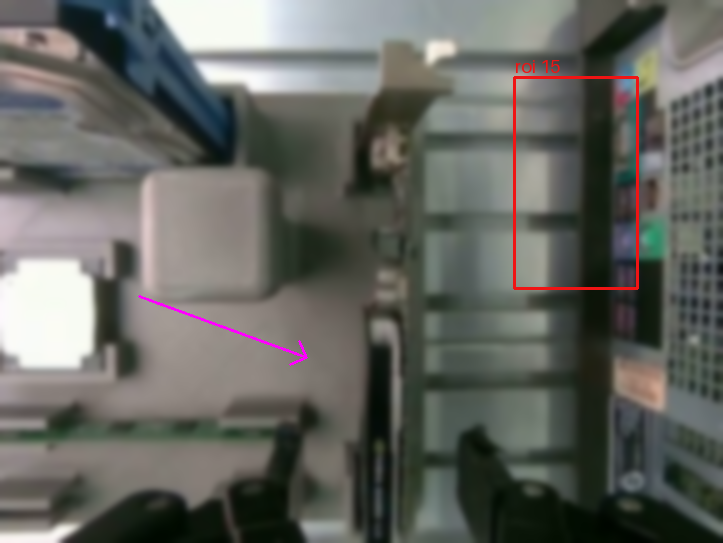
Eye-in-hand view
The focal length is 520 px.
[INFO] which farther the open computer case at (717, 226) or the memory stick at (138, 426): the memory stick
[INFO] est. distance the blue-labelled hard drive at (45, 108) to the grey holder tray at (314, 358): 16 centimetres
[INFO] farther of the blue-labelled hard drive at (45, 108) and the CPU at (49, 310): the CPU
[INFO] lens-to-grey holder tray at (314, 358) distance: 25 centimetres
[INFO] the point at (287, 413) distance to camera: 23 centimetres
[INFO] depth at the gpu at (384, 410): 18 centimetres
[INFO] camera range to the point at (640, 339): 22 centimetres
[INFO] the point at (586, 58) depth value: 24 centimetres
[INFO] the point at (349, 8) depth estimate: 26 centimetres
